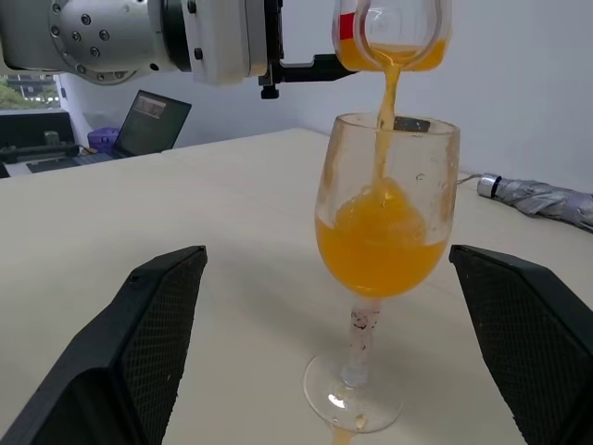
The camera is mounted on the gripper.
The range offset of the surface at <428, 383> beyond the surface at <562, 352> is 0.175m.
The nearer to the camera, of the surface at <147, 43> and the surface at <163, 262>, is the surface at <163, 262>.
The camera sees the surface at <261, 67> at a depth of 0.180m.
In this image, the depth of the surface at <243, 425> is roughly 0.206m.
